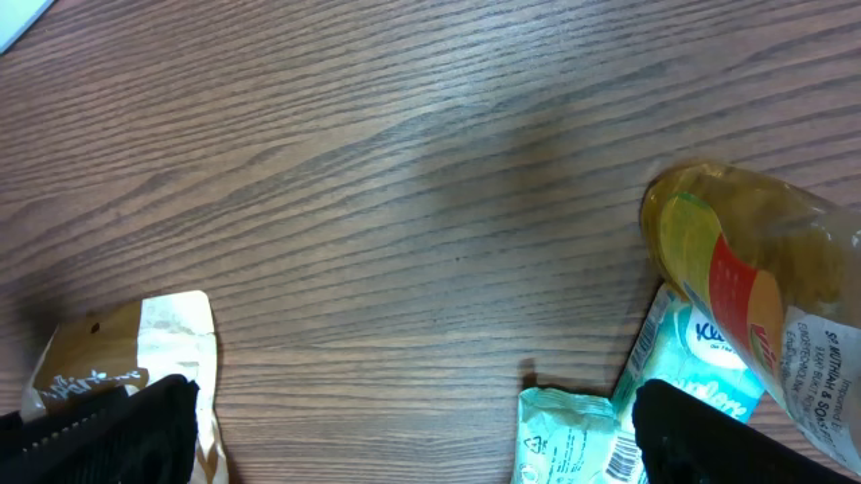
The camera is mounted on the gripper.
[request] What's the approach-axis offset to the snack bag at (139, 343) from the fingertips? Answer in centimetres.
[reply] 15.5 centimetres
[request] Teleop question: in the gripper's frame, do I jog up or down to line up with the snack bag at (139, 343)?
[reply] down
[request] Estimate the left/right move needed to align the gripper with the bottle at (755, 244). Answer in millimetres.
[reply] 88 millimetres right
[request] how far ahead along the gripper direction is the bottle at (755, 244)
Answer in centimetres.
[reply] 3.4 centimetres
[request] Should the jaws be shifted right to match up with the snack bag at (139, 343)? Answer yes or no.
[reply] no
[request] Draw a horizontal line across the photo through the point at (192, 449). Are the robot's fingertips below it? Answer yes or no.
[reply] no
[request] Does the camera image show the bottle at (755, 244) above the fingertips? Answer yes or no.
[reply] yes
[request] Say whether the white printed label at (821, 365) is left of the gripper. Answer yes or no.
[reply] no
